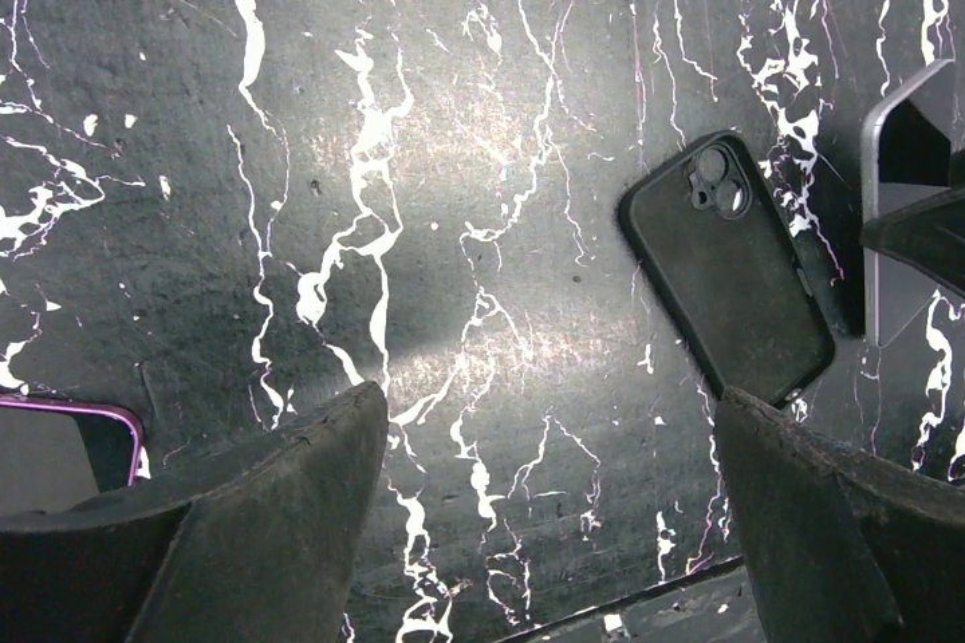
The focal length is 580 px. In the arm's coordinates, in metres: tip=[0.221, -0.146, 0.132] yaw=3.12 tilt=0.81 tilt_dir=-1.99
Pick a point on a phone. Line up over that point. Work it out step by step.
Phone: at (700, 221)
Spot straight below the gripper: (451, 331)
Offset right in the image ≈ 0.127 m
Offset up in the image ≈ 0.050 m
Image right, in the arm's axes = (cos(yaw), sin(yaw)) = (cos(3.12), sin(3.12)) = (-1.000, 0.022)
Image up, in the arm's axes = (-sin(yaw), cos(yaw)) = (-0.022, -1.000)
Move = offset right × image right + offset up × image up = 0.127 × (-1.000, 0.022) + 0.050 × (-0.022, -1.000) = (-0.128, -0.047) m
New position = tip + move = (0.221, -0.146) + (-0.128, -0.047) = (0.093, -0.193) m
Length of the move = √((-0.128)² + (-0.047)²) = 0.136 m
Lined up before moving (within 0.02 m)? 0.136 ≥ 0.02, so no
